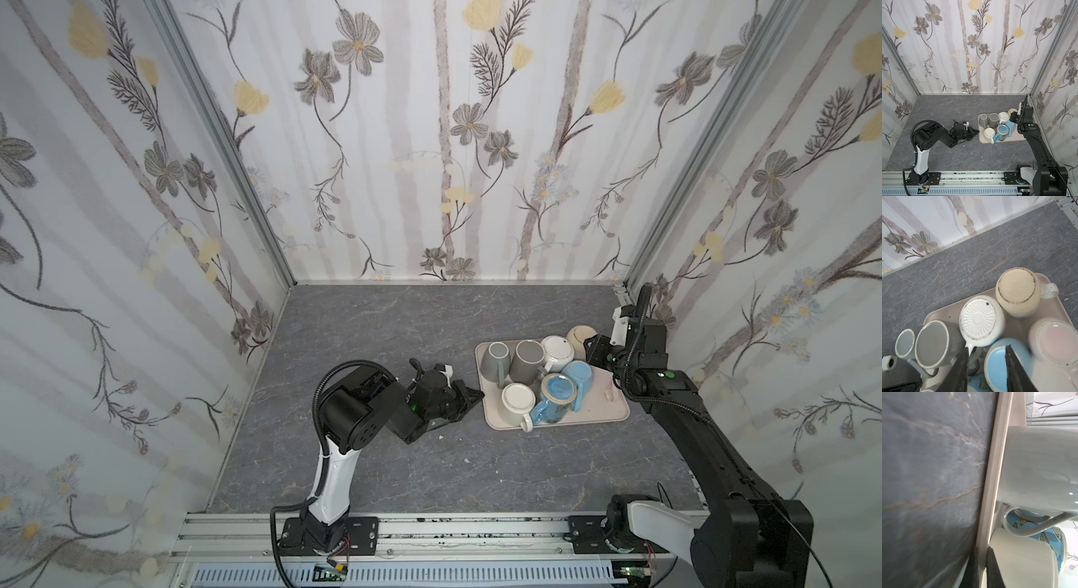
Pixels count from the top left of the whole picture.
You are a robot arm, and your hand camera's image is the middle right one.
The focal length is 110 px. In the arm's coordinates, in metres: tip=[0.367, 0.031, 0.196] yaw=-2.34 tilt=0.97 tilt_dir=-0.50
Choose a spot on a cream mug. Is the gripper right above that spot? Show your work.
Cream mug: at (1016, 291)
Spot straight below the gripper: (1004, 350)
Gap right in the image ≈ 0.026 m
Gap up in the image ≈ 0.088 m
Image right, in the arm's axes = (cos(yaw), sin(yaw)) = (cos(-2.34), sin(-2.34)) = (-0.696, -0.718)
Image up, in the arm's axes = (-sin(yaw), cos(yaw)) = (0.718, -0.696)
Move = gap right × image right + gap up × image up = 0.026 × (-0.696, -0.718) + 0.088 × (0.718, -0.696) = (0.045, -0.080) m
Target = tip + move = (0.367, 0.031) + (0.045, -0.080) = (0.412, -0.049) m
Length of the move = √(0.045² + (-0.080)²) = 0.092 m
Lined up (within 0.02 m)? 0.092 ≥ 0.02, so no
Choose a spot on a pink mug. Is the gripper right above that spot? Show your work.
Pink mug: at (1058, 341)
Spot straight below the gripper: (1004, 350)
Gap right in the image ≈ 0.072 m
Gap up in the image ≈ 0.009 m
Image right, in the arm's axes = (cos(yaw), sin(yaw)) = (cos(-2.34), sin(-2.34)) = (-0.696, -0.718)
Image up, in the arm's axes = (-sin(yaw), cos(yaw)) = (0.718, -0.696)
Move = gap right × image right + gap up × image up = 0.072 × (-0.696, -0.718) + 0.009 × (0.718, -0.696) = (-0.044, -0.058) m
Target = tip + move = (0.367, 0.031) + (-0.044, -0.058) = (0.323, -0.027) m
Length of the move = √((-0.044)² + (-0.058)²) = 0.073 m
Lined up (within 0.02 m)? 0.073 ≥ 0.02, so no
